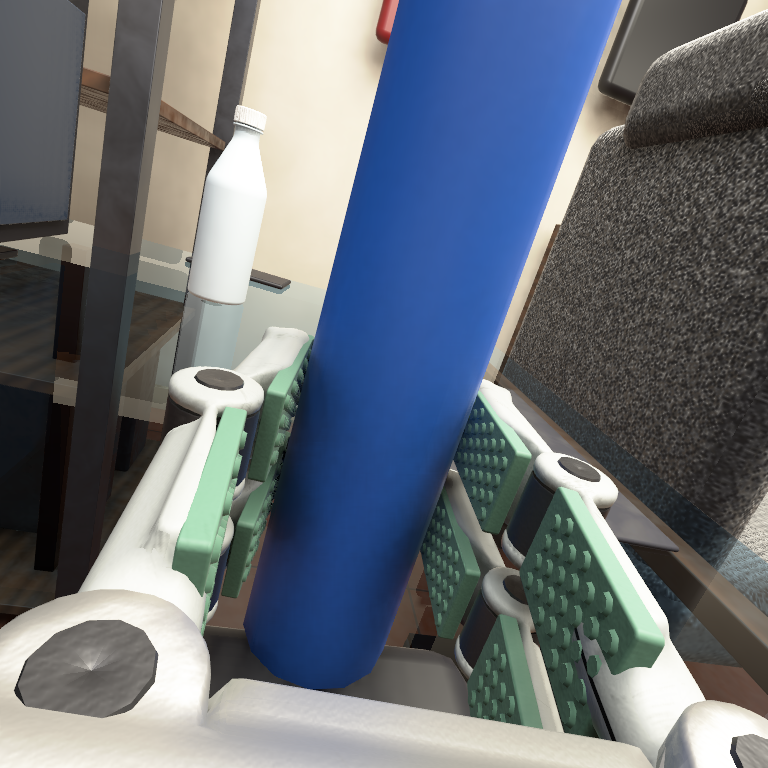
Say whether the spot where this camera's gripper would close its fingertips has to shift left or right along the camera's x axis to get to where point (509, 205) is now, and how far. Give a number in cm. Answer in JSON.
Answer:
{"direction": "right", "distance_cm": 2.9}

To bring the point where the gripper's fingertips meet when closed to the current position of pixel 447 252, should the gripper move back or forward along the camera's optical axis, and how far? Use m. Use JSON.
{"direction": "back", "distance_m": 0.032}

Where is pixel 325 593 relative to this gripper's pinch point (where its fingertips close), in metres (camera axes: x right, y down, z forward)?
(-0.010, 0.031, -0.007)

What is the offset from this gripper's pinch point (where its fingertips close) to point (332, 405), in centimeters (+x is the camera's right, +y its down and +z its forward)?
(-0.8, -1.6, -1.8)

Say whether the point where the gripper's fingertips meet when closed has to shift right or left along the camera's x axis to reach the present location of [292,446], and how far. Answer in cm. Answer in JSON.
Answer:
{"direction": "left", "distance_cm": 1.9}

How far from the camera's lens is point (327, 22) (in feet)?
5.015

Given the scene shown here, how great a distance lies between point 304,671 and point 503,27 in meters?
0.150

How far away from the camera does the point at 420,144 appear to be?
9.1 cm

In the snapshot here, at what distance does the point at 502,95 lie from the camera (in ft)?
0.285

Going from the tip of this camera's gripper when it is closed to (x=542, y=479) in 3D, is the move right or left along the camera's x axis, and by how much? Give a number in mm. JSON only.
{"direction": "right", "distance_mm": 34}

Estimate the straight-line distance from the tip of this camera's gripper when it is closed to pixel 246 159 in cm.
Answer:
52.5

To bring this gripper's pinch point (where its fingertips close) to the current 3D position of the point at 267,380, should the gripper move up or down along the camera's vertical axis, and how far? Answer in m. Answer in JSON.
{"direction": "up", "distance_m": 0.022}

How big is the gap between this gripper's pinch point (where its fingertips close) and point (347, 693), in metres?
0.064

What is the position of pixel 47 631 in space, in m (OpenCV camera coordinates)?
(-0.024, 0.018, 0.035)

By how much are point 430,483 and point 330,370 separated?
37mm

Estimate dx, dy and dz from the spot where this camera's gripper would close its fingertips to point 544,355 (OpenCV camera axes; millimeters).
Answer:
(305, -74, 782)

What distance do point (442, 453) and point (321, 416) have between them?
3.0 cm

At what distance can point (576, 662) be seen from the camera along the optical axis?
0.212 ft

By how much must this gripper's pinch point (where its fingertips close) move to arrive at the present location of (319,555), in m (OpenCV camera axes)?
(-0.012, 0.021, -0.009)

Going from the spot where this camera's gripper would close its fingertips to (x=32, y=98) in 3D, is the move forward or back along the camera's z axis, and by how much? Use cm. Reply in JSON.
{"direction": "forward", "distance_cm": 33.9}
